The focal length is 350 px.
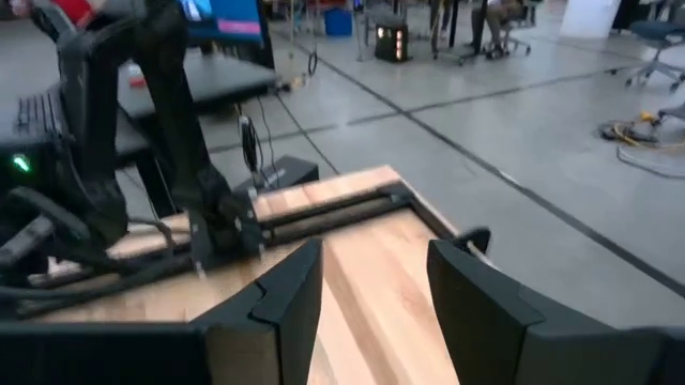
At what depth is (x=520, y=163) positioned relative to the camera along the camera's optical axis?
2.60m

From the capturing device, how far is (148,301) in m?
0.55

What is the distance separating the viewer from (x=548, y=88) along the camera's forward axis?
392.1cm

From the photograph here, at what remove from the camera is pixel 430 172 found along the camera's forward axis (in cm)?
251.9

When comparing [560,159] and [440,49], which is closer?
[560,159]

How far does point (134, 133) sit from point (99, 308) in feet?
1.82

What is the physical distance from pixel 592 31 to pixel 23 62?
295.09 inches

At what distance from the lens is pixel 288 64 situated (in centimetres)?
489.1

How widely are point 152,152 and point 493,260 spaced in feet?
5.27

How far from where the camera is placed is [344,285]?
1.843ft

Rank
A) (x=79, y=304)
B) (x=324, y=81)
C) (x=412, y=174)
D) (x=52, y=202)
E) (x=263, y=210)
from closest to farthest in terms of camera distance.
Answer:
(x=52, y=202) → (x=79, y=304) → (x=263, y=210) → (x=412, y=174) → (x=324, y=81)

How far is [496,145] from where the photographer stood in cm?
284.0

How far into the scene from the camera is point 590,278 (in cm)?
165.7

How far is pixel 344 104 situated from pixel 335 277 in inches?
131.75

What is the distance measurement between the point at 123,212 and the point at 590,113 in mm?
4034

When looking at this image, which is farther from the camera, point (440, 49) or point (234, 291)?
point (440, 49)

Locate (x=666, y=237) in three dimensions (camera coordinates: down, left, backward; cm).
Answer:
(24.3, -176.6, -187.8)

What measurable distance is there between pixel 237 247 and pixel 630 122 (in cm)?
382.9

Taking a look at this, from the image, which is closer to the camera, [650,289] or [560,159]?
[650,289]

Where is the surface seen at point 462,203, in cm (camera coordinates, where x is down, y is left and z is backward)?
(6.5, -76.0, -219.2)

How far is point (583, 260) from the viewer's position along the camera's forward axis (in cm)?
175.8

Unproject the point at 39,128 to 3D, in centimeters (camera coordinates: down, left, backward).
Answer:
(-16.7, 78.6, -89.0)

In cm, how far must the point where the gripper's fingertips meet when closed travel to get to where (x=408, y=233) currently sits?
56.6

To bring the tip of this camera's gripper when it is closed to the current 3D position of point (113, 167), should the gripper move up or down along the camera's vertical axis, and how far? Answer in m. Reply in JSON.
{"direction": "up", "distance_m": 0.048}

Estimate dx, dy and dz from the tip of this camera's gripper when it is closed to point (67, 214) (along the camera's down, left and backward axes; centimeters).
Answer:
(0.3, 28.9, -23.9)

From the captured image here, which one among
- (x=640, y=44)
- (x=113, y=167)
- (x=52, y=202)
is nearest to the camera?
(x=52, y=202)

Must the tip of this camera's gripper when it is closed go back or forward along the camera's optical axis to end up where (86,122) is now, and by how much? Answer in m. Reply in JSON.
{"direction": "forward", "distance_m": 0.244}
